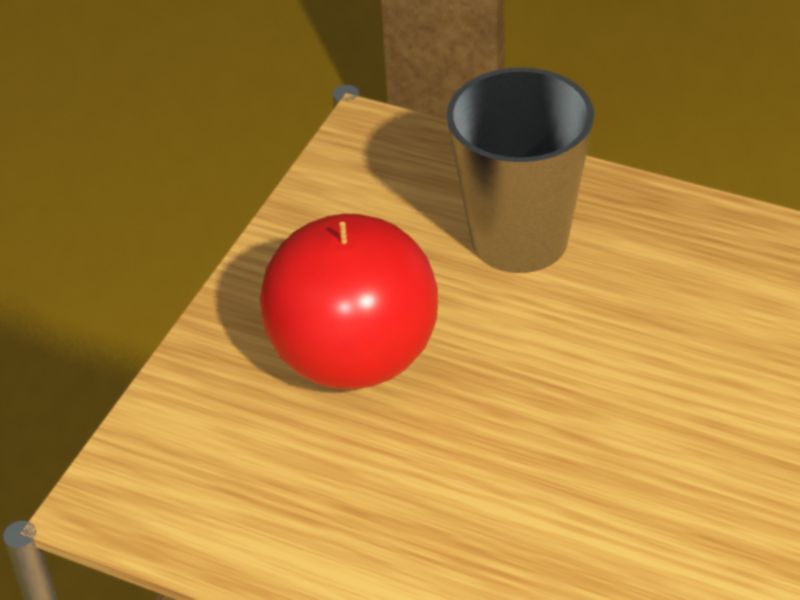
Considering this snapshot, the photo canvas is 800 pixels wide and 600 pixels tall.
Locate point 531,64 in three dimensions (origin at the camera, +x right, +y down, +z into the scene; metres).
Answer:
(0.208, -0.372, 2.870)

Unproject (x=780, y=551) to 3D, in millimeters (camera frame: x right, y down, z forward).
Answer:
(152, 101, 726)

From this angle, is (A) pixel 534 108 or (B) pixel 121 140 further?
(B) pixel 121 140

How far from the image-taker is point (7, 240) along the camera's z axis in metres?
2.64

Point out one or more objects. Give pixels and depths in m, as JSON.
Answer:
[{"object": "cup", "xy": [521, 190], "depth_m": 0.797}]

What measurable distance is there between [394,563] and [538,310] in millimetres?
154

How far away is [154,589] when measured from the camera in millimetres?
732

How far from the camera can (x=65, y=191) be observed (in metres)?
2.71

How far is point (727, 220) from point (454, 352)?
15.4 centimetres

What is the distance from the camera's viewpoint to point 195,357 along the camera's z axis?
0.81 m

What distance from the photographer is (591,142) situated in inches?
107.55

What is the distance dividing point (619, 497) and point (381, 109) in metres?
0.27

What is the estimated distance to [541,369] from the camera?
2.626 ft

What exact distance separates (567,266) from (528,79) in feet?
0.29

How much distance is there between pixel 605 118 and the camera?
9.086 feet

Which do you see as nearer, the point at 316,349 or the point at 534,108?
the point at 316,349

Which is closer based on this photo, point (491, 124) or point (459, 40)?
point (491, 124)

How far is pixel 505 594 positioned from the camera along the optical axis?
0.72 meters
